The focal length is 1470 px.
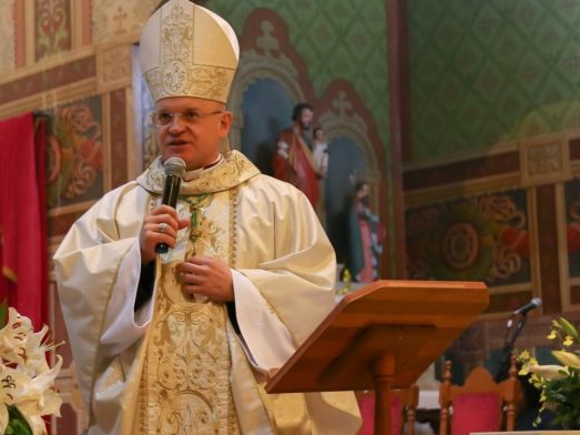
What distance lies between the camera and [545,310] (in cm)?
1155

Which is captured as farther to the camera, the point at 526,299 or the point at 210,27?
the point at 526,299

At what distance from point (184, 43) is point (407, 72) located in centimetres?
877

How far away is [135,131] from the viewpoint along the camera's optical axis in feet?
32.7

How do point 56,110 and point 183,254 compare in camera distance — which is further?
point 56,110

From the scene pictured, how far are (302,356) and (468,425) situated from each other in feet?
15.5

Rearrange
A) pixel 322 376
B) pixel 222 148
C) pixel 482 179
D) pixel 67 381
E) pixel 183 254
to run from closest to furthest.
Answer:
pixel 322 376 → pixel 183 254 → pixel 222 148 → pixel 67 381 → pixel 482 179

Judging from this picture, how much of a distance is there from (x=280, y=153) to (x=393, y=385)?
8.32m

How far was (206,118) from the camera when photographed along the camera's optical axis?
13.5ft

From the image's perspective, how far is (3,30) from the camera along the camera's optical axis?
37.0 ft

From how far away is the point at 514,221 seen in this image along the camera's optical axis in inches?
469

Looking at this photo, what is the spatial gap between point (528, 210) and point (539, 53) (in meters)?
1.26

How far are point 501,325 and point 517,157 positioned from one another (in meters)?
1.36

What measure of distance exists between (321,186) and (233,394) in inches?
322

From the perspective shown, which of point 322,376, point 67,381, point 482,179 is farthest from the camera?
point 482,179

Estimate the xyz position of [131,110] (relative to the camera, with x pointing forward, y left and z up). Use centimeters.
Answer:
(1002, 109, 73)

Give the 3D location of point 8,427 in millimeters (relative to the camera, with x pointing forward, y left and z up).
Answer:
(2881, 559, -418)

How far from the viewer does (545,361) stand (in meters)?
11.4

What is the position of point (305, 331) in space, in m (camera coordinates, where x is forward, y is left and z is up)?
(3.97, -0.04, -0.31)

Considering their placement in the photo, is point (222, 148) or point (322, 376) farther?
point (222, 148)

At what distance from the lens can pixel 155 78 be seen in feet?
14.0

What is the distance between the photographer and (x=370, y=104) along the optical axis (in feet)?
41.8

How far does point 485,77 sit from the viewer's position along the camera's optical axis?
1227cm
